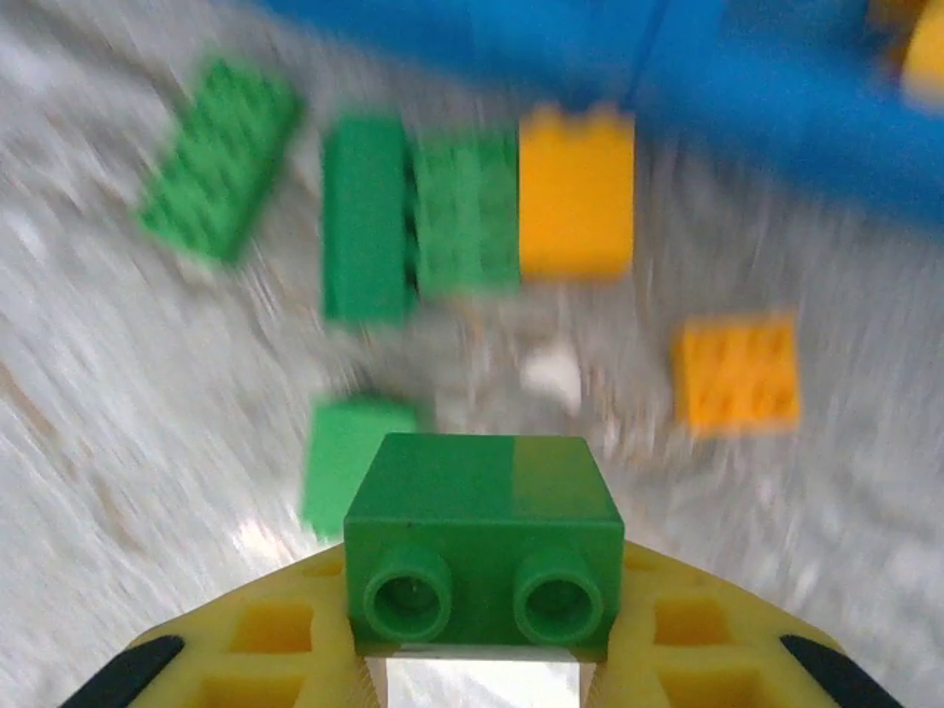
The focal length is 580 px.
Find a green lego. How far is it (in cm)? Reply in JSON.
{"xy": [204, 198], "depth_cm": 18.5}
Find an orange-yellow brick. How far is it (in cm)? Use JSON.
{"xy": [575, 161], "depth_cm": 16.1}
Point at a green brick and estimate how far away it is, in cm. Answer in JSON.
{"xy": [483, 539], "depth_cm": 6.6}
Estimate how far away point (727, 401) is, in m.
0.17
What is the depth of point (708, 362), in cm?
16.9
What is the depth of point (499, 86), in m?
0.19
